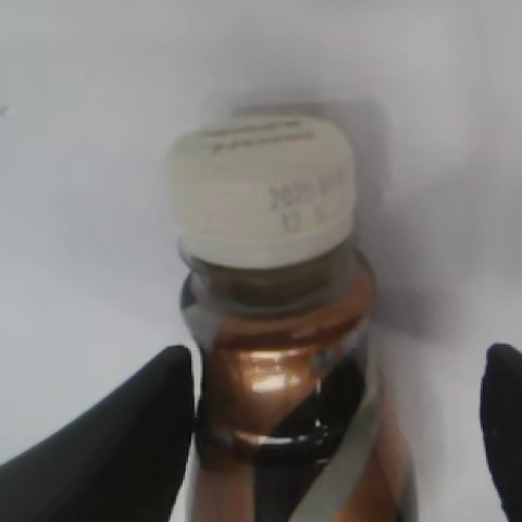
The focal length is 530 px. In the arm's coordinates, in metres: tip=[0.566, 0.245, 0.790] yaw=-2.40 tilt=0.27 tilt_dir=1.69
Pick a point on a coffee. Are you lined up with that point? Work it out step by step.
Coffee: at (278, 360)
Going straight down, the gripper lands at: (338, 385)
Gap right in the picture ≈ -0.009 m
Gap up in the picture ≈ 0.022 m
Picture right, in the arm's axes = (cos(yaw), sin(yaw)) = (cos(-2.40), sin(-2.40)) = (-0.737, -0.675)
Picture up, in the arm's axes = (-sin(yaw), cos(yaw)) = (0.675, -0.737)
Move = gap right × picture right + gap up × picture up = -0.009 × (-0.737, -0.675) + 0.022 × (0.675, -0.737) = (0.021, -0.010) m
New position = tip + move = (0.566, 0.245) + (0.021, -0.010) = (0.587, 0.235) m
Length of the move = √(0.021² + (-0.010)²) = 0.023 m
Lined up (within 0.02 m)? 0.023 ≥ 0.02, so no
